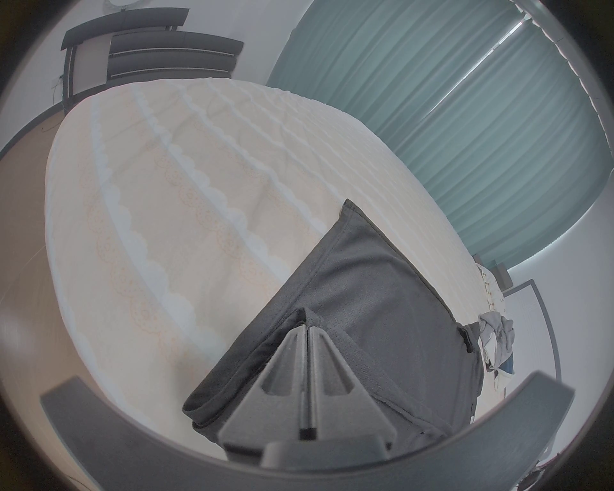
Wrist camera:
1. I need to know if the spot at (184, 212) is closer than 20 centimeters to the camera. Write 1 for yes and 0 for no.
1
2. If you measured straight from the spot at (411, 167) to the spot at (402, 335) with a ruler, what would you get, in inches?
That's roughly 58.7 inches.
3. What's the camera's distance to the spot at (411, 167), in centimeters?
Close to 117.5 centimeters.
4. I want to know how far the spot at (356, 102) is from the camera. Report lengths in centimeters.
Maybe 114.3 centimeters.
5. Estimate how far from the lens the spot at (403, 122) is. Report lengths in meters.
It's roughly 1.033 meters from the lens.
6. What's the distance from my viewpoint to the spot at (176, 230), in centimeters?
I'd say 10.6 centimeters.
